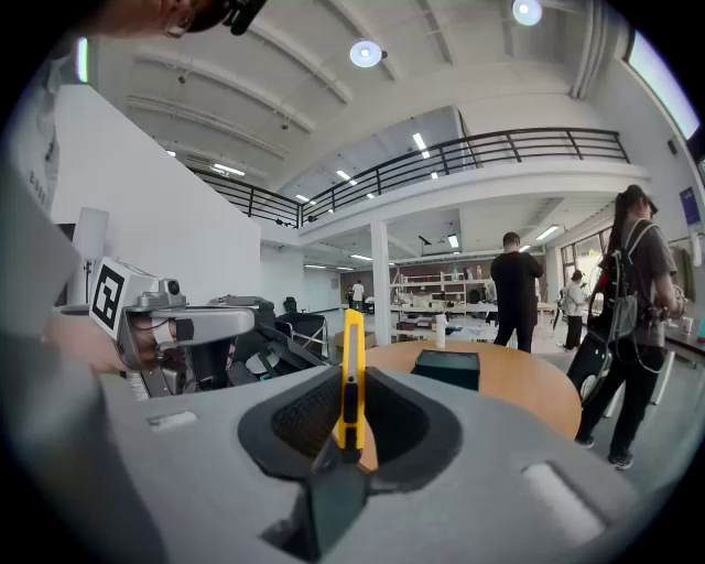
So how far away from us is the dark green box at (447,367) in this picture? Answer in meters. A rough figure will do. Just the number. 0.5
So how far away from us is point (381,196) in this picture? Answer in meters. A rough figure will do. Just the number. 2.7
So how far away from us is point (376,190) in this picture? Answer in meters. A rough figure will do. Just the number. 3.0
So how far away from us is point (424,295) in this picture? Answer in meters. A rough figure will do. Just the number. 2.7
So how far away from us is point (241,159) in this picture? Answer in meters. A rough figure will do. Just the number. 3.8
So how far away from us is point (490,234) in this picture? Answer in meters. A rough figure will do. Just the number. 3.3
